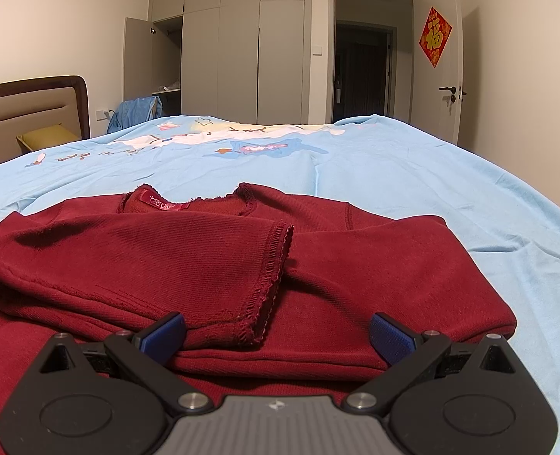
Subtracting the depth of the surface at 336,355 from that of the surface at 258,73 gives 7.6 ft.
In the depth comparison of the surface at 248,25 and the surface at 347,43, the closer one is the surface at 248,25.
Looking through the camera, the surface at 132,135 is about 3.8 ft away.
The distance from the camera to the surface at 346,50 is 11.3 ft.
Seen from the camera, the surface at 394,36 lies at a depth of 10.0 ft.
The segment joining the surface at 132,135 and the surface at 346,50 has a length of 11.6 ft.
